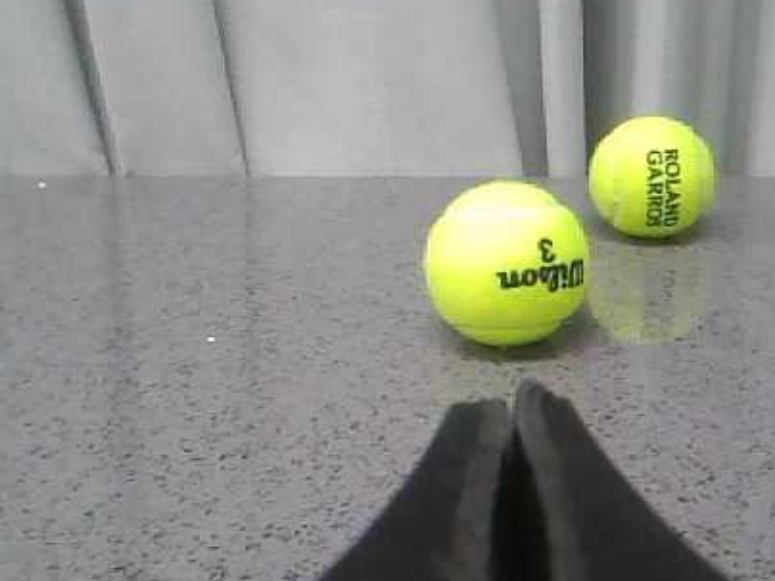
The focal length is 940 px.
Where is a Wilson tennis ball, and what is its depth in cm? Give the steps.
Location: (503, 248)
Edges: (424, 264), (587, 264)
Span in pixels = 587 − 424 = 163 px
Physical span ≈ 6.6 cm
Distance = focal length × physical span / span in pixels = 940 × 6.6 / 163 = 38.1 cm
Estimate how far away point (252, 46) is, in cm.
64.7
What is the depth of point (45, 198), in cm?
63.9
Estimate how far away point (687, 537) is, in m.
0.27
